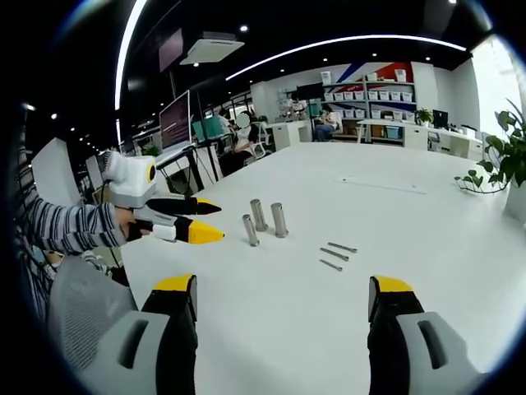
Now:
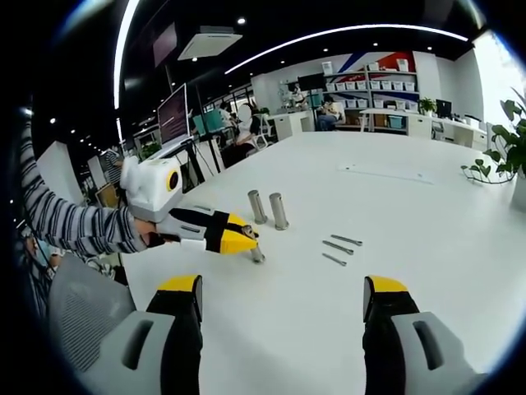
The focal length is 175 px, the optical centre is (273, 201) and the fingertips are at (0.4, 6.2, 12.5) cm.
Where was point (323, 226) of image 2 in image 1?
[320, 233]
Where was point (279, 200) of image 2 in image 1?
[280, 209]
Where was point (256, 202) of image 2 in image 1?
[257, 210]
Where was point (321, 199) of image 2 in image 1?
[319, 209]
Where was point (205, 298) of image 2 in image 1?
[200, 299]
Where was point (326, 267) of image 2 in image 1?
[323, 273]
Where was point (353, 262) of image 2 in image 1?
[348, 268]
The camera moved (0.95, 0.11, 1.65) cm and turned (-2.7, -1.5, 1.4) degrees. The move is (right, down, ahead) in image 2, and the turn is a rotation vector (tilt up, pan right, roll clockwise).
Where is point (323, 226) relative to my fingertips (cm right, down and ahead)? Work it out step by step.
Same point in image 1: (320, 233)
Lens distortion: small
Without the rotation = (320, 233) rotated by (2.7, 1.5, -1.4) degrees = (325, 224)
Disparity in x = 325 − 323 = 2 px, too small to triangulate
Depth by eye ≈ 29.0 cm
Right of the camera ≈ 8.6 cm
Down from the camera ≈ 4.4 cm
From the fingertips = (right, down, depth) − fingertips = (8.6, 4.4, 29.0) − (0.4, 6.2, 12.5) = (8.2, -1.8, 16.5) cm
Would the fingertips close on that exact spot? no
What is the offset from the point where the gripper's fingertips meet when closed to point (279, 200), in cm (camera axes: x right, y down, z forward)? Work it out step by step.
Same point in image 1: (280, 209)
Lens distortion: small
Without the rotation = (280, 209) rotated by (2.7, 1.5, -1.4) degrees = (285, 201)
Disparity in x = 285 − 279 = 6 px, too small to triangulate
Depth by eye ≈ 28.2 cm
Right of the camera = (x − centre x) × depth / focal length = (279 − 273) × 28.2 / 175 = 1.0 cm
Down from the camera = (y − centre y) × depth / focal length = (200 − 201) × 28.2 / 175 = -0.2 cm
From the fingertips = (right, down, depth) − fingertips = (1.0, -0.2, 28.2) − (0.4, 6.2, 12.5) = (0.6, -6.4, 15.7) cm
Would the fingertips close on that exact spot? no
